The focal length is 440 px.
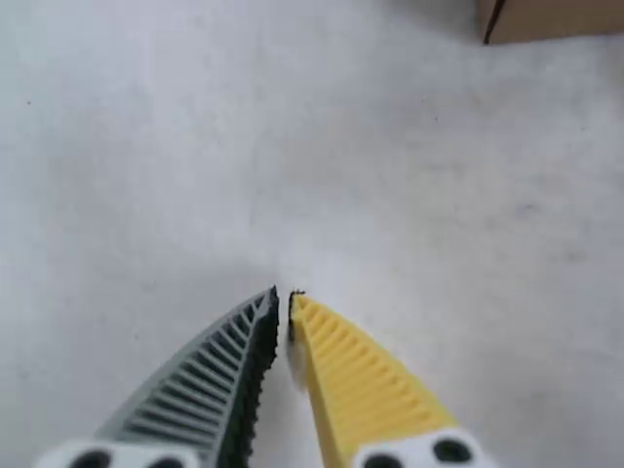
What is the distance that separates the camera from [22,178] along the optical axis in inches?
6.55

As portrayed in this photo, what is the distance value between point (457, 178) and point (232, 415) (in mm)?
99

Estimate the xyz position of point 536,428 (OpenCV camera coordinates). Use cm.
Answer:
(6.3, 5.5, 12.5)

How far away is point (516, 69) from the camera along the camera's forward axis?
0.14 meters

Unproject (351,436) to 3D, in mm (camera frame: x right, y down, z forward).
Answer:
(7, 36, 79)

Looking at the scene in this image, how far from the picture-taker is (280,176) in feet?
0.49

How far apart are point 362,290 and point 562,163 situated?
7.3 cm

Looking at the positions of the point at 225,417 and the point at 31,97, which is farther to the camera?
the point at 31,97

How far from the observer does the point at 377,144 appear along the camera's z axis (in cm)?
14.7

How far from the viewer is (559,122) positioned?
139mm

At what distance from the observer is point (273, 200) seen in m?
0.15

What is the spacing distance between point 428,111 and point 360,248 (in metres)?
0.05

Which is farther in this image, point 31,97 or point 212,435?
point 31,97

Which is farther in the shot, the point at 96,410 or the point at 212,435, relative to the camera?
the point at 96,410

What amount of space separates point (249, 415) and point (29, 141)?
0.470 ft

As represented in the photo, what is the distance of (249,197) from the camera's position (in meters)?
0.15

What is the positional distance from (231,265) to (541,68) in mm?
121

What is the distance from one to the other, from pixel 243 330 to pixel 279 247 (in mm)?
41

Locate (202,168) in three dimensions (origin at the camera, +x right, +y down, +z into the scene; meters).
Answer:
(-0.039, -0.024, 0.156)

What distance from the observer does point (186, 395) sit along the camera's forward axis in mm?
86

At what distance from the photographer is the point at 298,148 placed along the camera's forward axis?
0.15m
